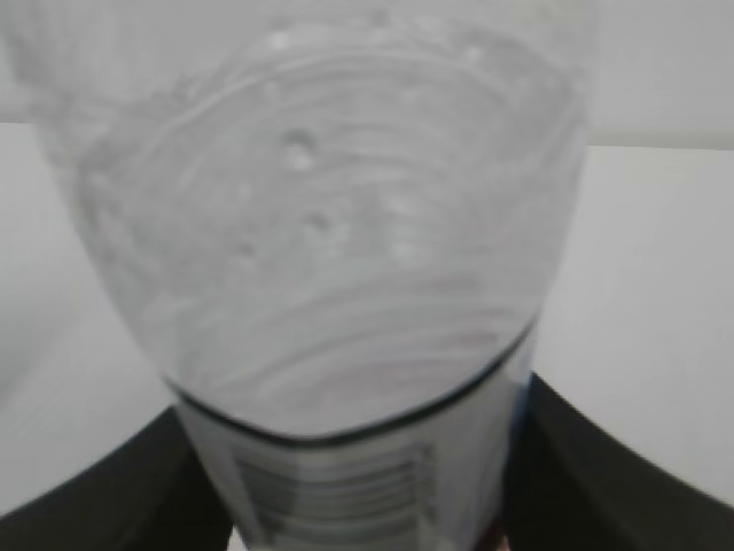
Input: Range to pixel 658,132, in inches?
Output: 15.5 in.
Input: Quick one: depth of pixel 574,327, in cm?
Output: 28.3 cm.
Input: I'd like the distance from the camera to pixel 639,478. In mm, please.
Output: 68 mm.
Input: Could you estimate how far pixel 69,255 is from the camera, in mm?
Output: 385 mm.
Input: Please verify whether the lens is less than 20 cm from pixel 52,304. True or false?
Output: False.
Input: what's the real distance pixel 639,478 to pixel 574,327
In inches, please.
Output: 8.9 in.
